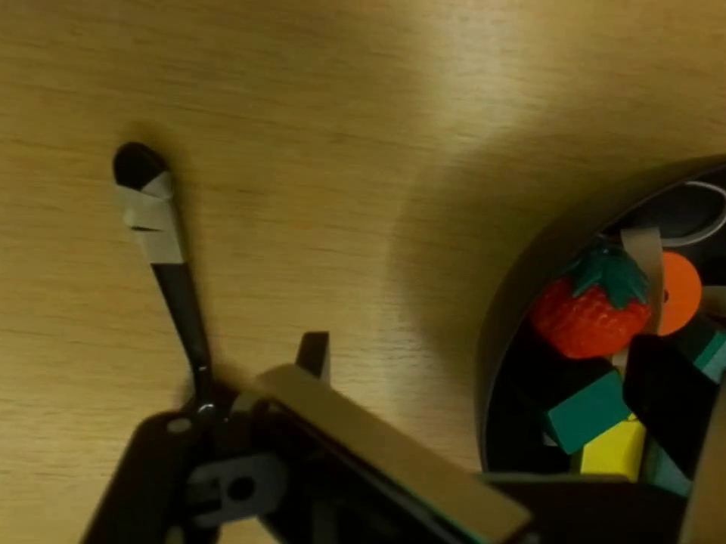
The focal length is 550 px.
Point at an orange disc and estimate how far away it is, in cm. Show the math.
Location: (682, 295)
Edges: (680, 329), (683, 256)
Size in the image = sqrt((683 - 680)**2 + (329 - 256)**2) = 73 px
Actual size ~ 3.1 cm
Depth = focal length * actual size / size in the image = 550 * 3.1 / 73 = 23.4 cm
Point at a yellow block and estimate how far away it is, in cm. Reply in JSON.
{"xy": [612, 449], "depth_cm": 24.5}
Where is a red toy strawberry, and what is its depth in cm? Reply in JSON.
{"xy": [593, 322], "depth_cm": 19.9}
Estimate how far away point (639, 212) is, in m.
0.226
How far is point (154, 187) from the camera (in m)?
0.194
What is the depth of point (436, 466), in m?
0.084
